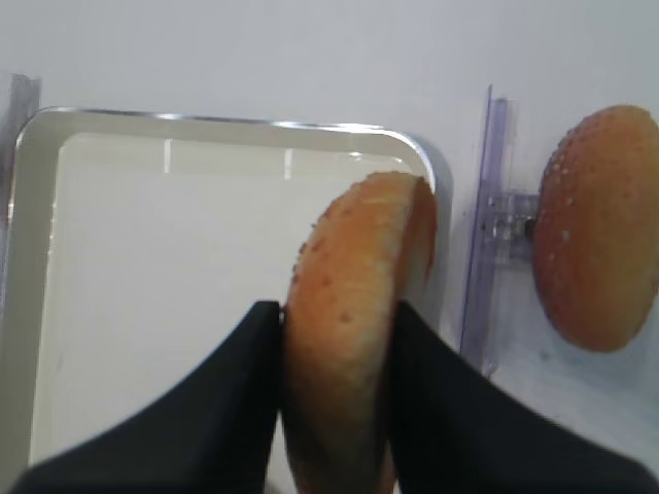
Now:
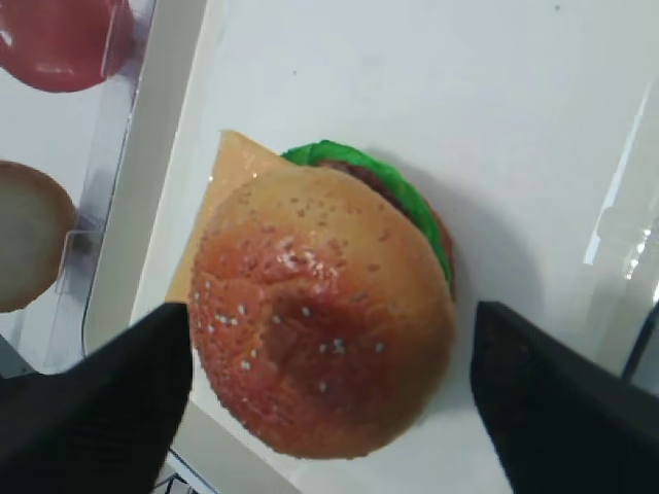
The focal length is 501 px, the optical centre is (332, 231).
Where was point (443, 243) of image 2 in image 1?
out of view
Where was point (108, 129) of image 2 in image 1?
out of view
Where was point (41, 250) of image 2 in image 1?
out of view
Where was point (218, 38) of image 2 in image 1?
[56, 368]
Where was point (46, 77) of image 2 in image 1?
out of view
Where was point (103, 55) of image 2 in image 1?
out of view
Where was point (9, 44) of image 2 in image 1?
out of view
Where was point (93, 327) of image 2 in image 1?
out of view
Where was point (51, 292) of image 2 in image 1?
out of view
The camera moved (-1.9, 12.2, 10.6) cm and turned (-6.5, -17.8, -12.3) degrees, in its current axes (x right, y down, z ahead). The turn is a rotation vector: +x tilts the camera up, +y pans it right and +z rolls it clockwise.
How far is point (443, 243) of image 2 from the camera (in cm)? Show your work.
Match in image 1: out of view, so can't triangulate
Depth: about 18.4 cm
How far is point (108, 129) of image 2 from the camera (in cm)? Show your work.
Match in image 1: out of view, so can't triangulate
Depth: about 27.9 cm
